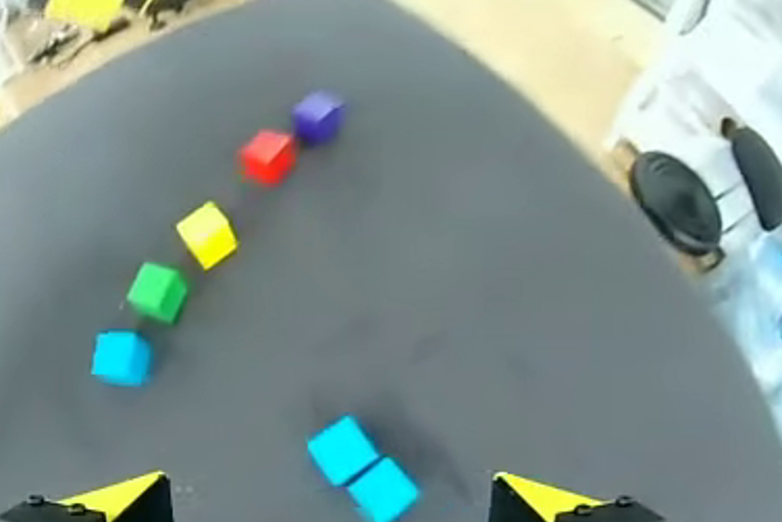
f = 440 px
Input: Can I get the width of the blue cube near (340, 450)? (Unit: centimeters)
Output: 3.3 cm.
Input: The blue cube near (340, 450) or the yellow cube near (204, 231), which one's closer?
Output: The blue cube.
